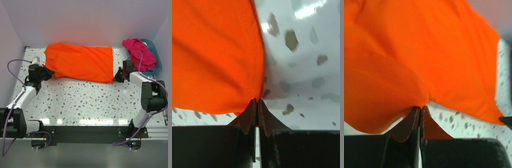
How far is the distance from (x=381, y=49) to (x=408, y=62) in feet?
0.194

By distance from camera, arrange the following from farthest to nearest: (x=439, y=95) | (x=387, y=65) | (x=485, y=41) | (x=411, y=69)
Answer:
(x=485, y=41) > (x=439, y=95) > (x=411, y=69) > (x=387, y=65)

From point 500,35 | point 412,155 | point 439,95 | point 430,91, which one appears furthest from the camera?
point 500,35

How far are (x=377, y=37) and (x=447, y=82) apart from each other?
0.201 meters

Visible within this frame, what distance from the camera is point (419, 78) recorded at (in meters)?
0.294

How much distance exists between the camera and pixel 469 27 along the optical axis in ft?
1.460

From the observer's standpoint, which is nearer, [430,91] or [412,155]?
[412,155]

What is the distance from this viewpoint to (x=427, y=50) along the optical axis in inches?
13.25

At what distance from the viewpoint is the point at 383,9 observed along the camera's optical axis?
26.3 centimetres

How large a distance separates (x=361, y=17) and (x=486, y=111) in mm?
446

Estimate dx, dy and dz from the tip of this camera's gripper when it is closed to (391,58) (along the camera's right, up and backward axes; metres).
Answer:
(-0.063, 0.075, -0.118)

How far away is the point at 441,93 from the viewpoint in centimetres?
34.9

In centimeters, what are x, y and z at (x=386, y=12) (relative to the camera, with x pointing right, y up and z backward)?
(-8.1, 14.1, -26.8)

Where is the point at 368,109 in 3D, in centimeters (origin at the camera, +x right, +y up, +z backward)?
(-9.1, -3.9, -20.5)

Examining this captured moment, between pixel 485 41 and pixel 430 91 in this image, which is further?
pixel 485 41

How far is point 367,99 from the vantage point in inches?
8.16

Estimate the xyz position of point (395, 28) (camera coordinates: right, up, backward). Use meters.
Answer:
(-0.067, 0.113, -0.277)

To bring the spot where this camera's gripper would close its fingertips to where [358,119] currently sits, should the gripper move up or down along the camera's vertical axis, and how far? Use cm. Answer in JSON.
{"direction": "down", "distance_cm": 2.7}

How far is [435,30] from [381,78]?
0.660 ft

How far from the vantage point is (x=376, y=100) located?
0.689 ft

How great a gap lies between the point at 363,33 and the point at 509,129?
66.2cm

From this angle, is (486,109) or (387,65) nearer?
(387,65)

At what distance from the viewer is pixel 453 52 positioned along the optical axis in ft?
1.278

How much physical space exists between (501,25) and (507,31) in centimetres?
6.4

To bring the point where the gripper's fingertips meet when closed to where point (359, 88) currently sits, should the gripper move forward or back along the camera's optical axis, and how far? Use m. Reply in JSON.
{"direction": "forward", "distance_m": 0.061}

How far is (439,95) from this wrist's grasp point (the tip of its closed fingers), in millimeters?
199

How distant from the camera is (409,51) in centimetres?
29.8
